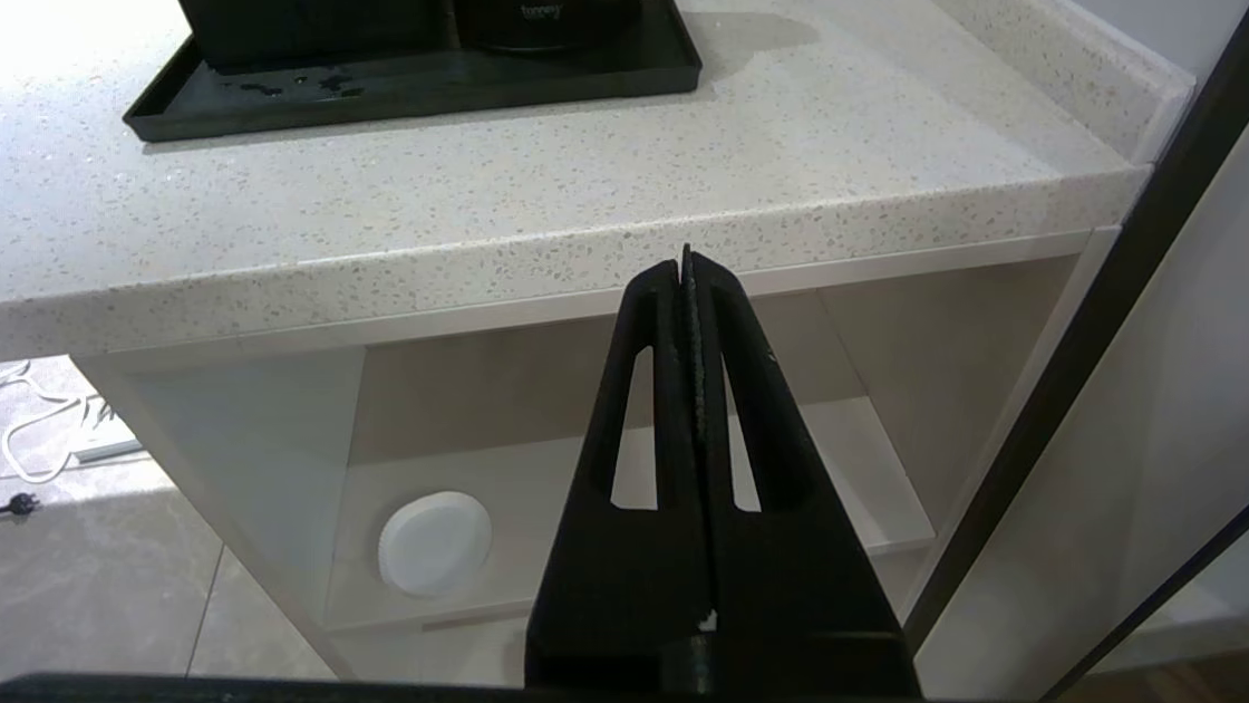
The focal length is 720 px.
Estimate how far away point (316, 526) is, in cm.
60.8
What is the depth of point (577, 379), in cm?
76.4
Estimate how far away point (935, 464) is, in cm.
64.1
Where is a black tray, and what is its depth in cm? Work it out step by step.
Pixel: (196, 104)
Endpoints: (141, 93), (691, 41)
Size in the image = sqrt((691 - 141)**2 + (93 - 41)**2) = 552 px
Real size ~ 34.7 cm
Depth = focal length * real size / size in the image = 720 * 34.7 / 552 = 45.3 cm
